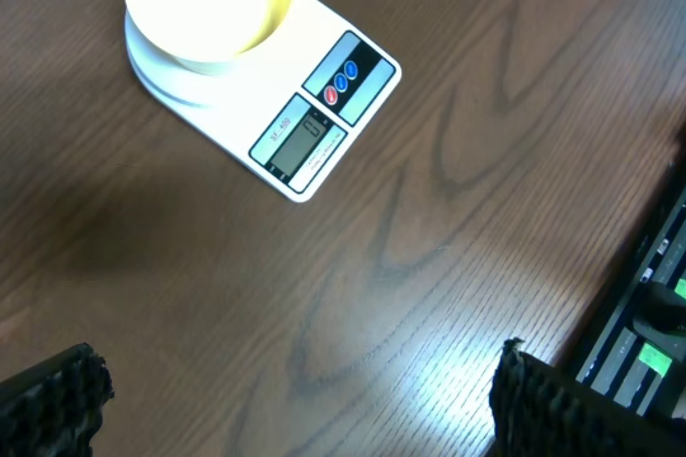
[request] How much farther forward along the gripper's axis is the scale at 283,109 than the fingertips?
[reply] 28.0 centimetres
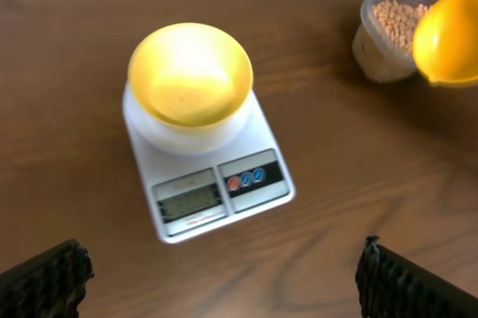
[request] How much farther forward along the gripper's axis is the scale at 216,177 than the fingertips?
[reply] 20.0 centimetres
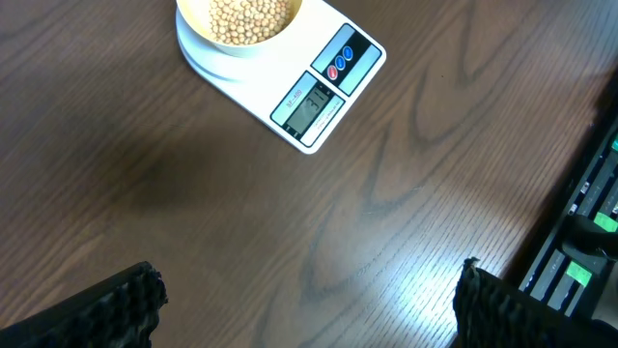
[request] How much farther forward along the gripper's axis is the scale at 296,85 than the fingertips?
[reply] 27.9 centimetres
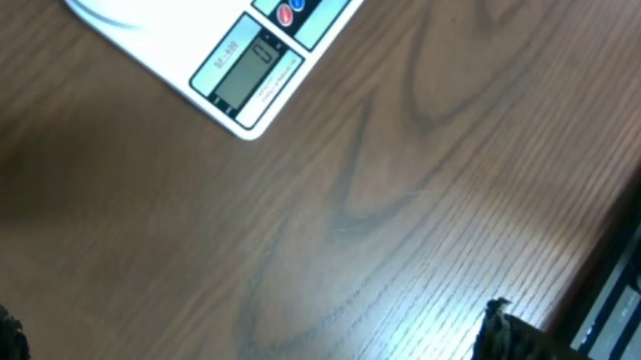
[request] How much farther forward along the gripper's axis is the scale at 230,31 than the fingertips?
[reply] 27.7 centimetres
